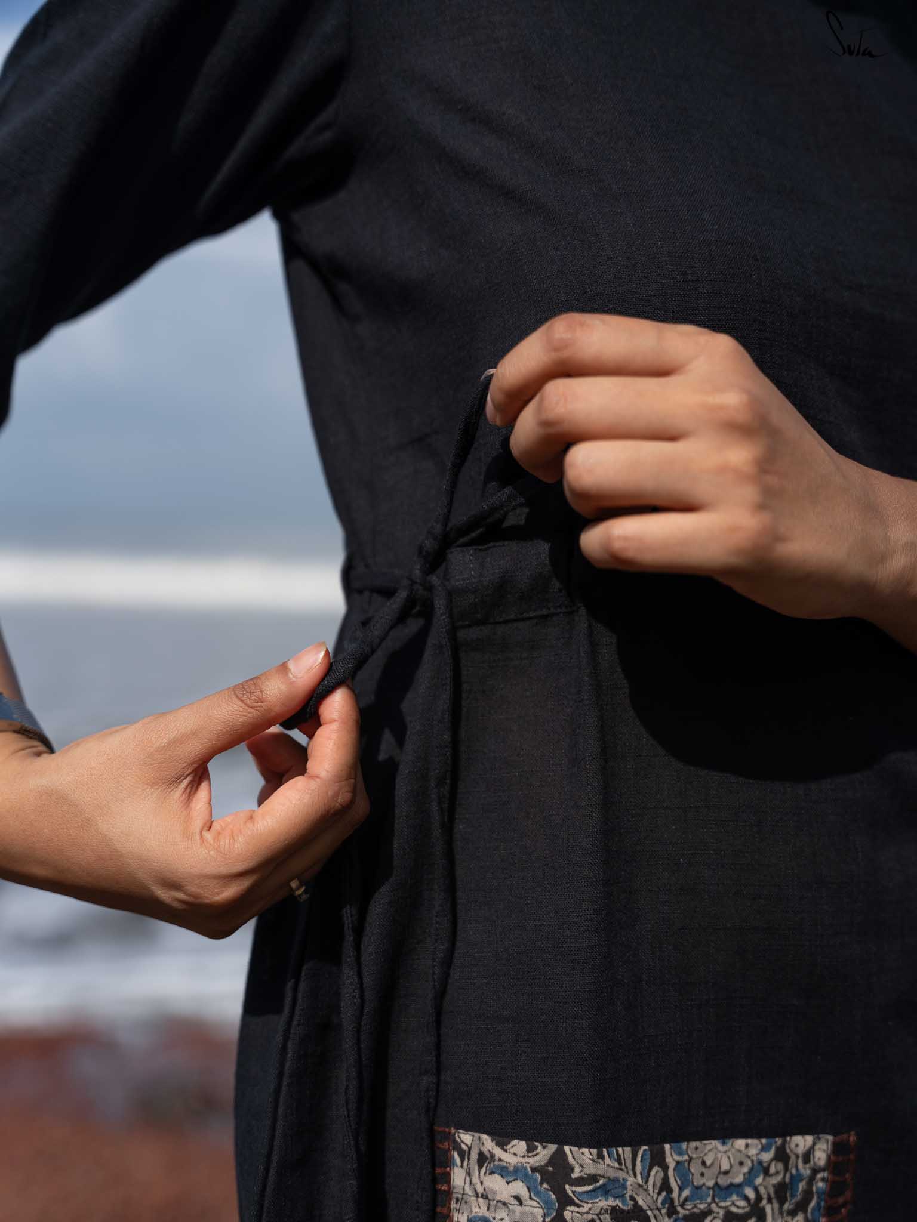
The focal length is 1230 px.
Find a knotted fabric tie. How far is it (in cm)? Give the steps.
Pixel: (422, 566)
Opposite edges: (292, 727), (491, 370)
Span in the image = sqrt((491 - 292)^2 + (727 - 370)^2) = 409 px
Real span ≈ 14.0 cm
Distance = focal length * real span / span in the image = 1230 * 14.0 / 409 = 42.1 cm
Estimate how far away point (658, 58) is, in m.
0.440
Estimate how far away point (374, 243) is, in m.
0.460
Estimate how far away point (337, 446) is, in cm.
50.4
